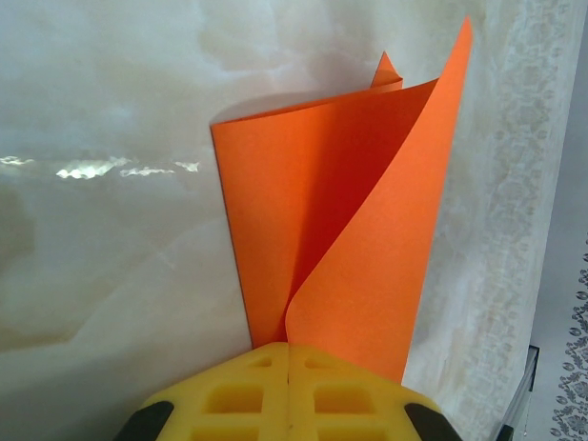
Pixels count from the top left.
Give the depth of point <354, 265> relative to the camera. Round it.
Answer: Roughly 4 inches from the viewpoint.
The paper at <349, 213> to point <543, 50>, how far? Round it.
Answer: Best guess: 12 inches.
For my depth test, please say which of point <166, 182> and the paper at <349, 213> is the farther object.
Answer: The paper at <349, 213> is the more distant one.
